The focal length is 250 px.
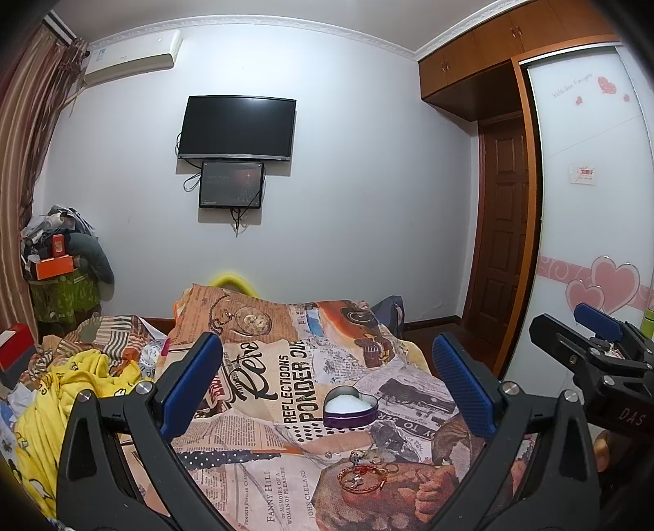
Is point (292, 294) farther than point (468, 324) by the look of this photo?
No

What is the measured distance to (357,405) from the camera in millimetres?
404

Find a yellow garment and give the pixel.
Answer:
(74, 392)

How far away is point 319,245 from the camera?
1.702 m

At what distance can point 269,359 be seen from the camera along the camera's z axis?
21.66 inches

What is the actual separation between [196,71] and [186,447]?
1.984m

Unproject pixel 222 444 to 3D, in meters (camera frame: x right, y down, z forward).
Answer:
(-0.149, 0.255, 0.264)

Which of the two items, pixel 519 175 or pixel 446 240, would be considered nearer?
pixel 519 175

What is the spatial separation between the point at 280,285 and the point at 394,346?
1.087 m

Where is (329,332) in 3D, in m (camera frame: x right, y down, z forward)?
(0.005, 0.246, 0.879)

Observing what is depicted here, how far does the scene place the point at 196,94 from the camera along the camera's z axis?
1.230 m

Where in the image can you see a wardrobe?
(588, 204)

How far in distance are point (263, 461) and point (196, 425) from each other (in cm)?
13.8

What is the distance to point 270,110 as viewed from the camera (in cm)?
135.4

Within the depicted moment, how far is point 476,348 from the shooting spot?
1751 mm

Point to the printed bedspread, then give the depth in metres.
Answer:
(262, 384), 0.469 metres

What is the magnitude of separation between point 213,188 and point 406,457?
1.526 meters

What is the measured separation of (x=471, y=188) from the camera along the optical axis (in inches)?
80.37

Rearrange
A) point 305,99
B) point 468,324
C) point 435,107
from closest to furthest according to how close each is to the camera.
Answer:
point 305,99
point 435,107
point 468,324

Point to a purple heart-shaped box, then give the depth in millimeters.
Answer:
(350, 411), 380 millimeters

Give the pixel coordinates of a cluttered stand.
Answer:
(61, 278)

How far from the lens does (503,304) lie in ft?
5.607
